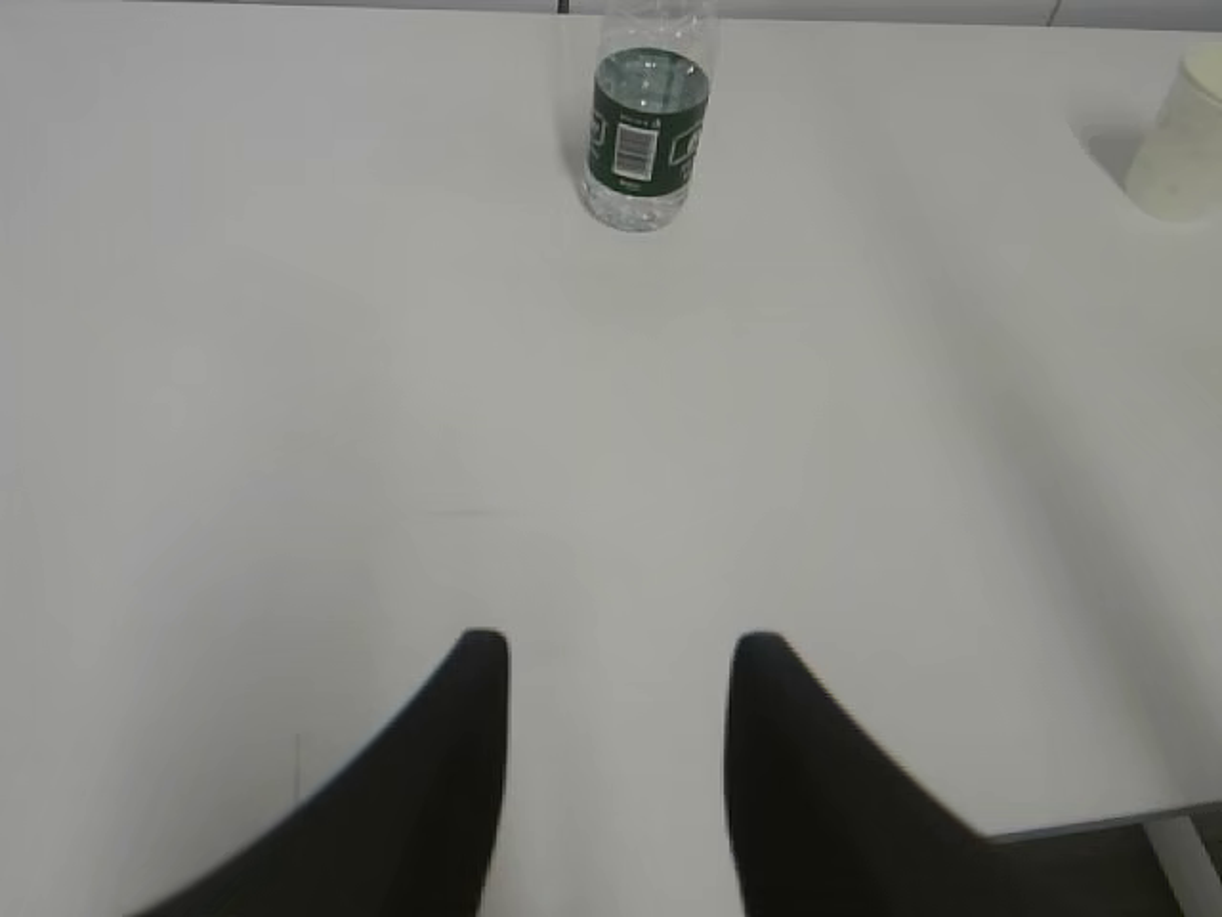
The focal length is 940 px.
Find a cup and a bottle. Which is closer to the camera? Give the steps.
Cup: pixel (1173, 180), depth ≈ 57.2 cm
Bottle: pixel (659, 42), depth ≈ 46.7 cm
Depths: 46.7 < 57.2
Closer: bottle
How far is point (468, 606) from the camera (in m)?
0.392
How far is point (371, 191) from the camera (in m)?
0.549
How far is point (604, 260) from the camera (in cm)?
52.7
